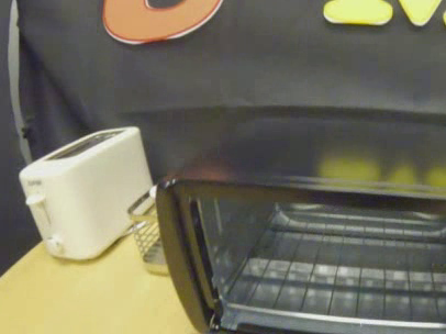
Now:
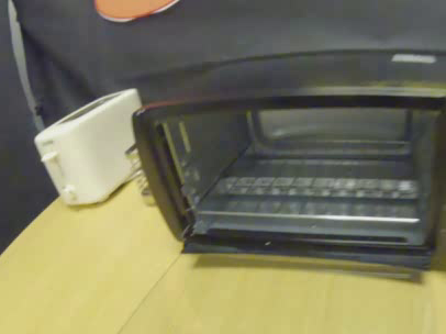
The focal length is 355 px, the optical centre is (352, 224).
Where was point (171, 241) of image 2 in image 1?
[183, 324]
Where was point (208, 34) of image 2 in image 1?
[226, 72]
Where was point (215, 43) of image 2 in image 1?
[234, 84]
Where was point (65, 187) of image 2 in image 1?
[51, 236]
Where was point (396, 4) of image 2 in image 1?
[435, 61]
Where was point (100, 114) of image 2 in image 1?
[99, 156]
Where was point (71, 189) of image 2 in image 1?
[59, 240]
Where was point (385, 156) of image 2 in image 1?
[428, 238]
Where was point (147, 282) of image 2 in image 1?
out of view
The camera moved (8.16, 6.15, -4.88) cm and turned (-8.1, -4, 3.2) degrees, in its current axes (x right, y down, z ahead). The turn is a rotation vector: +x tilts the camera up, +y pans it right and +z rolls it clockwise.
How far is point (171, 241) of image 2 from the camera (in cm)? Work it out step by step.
Same point in image 1: (183, 324)
Lens distortion: too large to triangulate
Depth by eye ≈ 42.4 cm
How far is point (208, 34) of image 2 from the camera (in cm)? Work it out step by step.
Same point in image 1: (226, 72)
Lens distortion: too large to triangulate
Depth by eye ≈ 56.1 cm
